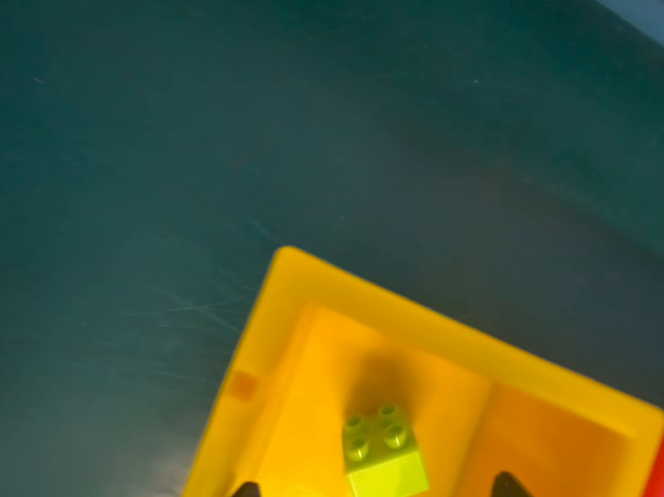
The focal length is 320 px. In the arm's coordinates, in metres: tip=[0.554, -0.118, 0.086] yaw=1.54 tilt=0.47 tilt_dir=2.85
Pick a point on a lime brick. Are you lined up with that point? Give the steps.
Lime brick: pixel (384, 463)
Where the gripper would land: (355, 393)
Gap right in the picture ≈ 0.008 m
Gap up in the picture ≈ -0.016 m
Picture right, in the arm's axes = (cos(yaw), sin(yaw)) = (cos(1.54), sin(1.54)) = (0.031, 1.000)
Picture up, in the arm's axes = (-sin(yaw), cos(yaw)) = (-1.000, 0.031)
Move = gap right × picture right + gap up × picture up = 0.008 × (0.031, 1.000) + (-0.016) × (-1.000, 0.031) = (0.016, 0.008) m
New position = tip + move = (0.554, -0.118) + (0.016, 0.008) = (0.570, -0.110) m
Length of the move = √(0.016² + 0.008²) = 0.018 m
Lined up (within 0.02 m)? 0.018 < 0.02, so yes
